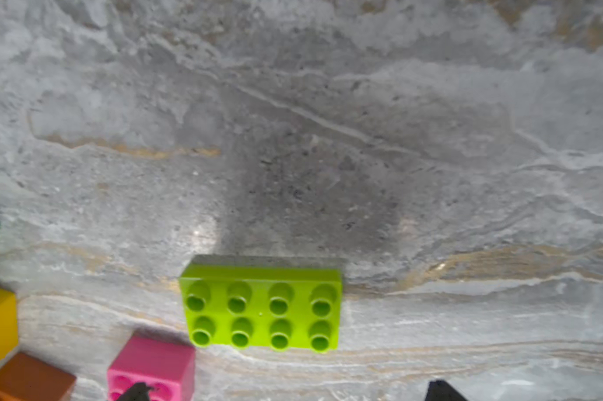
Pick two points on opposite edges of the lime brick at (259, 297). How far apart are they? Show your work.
Actual size ~ 3.2 cm
Edges: (258, 345), (261, 267)
Size in the image = sqrt((261 - 258)**2 + (345 - 267)**2) = 78 px
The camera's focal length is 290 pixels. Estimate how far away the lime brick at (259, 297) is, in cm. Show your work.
Depth = focal length * actual size / size in the image = 290 * 3.2 / 78 = 11.9 cm
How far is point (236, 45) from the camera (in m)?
0.091
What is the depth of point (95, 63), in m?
0.096
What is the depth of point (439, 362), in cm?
13.5
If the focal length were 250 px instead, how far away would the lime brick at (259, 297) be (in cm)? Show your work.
Depth = focal length * actual size / size in the image = 250 * 3.2 / 78 = 10.3 cm
